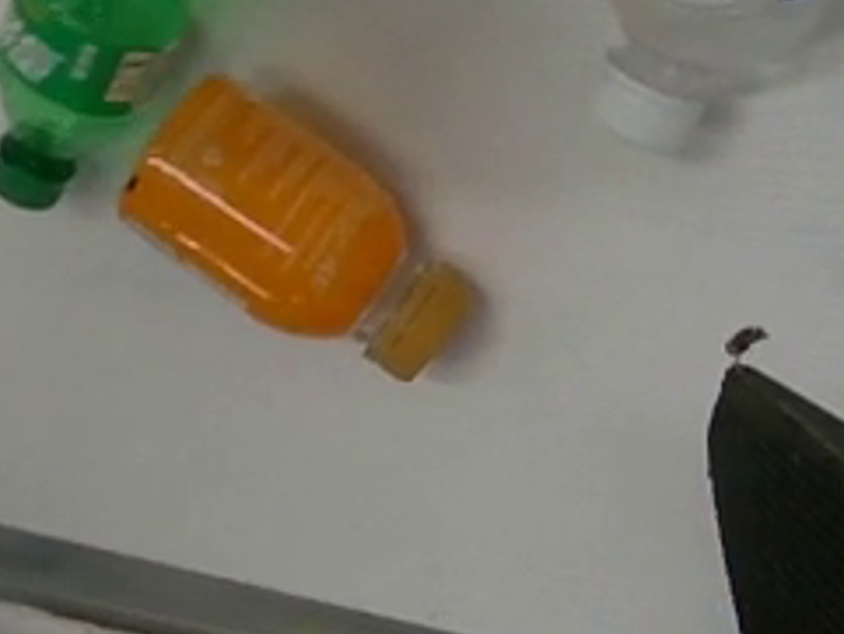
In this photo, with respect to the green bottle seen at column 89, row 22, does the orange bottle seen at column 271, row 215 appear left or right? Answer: right
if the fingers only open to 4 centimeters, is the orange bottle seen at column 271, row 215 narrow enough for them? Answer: No.
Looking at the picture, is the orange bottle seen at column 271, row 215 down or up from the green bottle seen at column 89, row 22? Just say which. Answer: down
